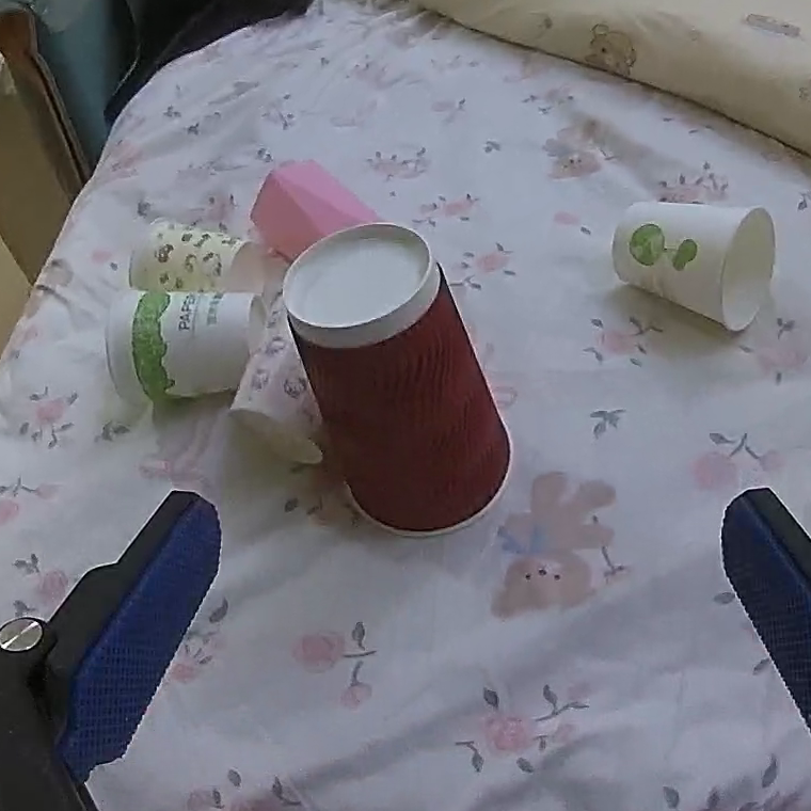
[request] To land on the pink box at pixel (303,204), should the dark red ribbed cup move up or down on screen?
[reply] Up.
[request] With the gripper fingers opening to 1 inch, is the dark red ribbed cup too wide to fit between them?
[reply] Yes.
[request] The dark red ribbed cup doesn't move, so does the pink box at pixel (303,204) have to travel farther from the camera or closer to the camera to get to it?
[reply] Closer.
